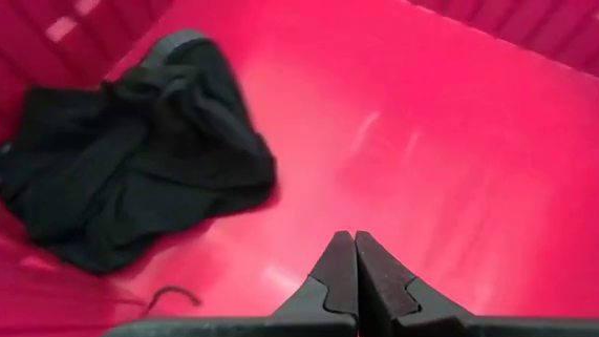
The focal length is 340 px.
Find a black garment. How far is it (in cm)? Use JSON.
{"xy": [168, 167], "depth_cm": 26.2}
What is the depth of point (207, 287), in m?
0.25
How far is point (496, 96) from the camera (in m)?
0.32
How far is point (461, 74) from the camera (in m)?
0.32
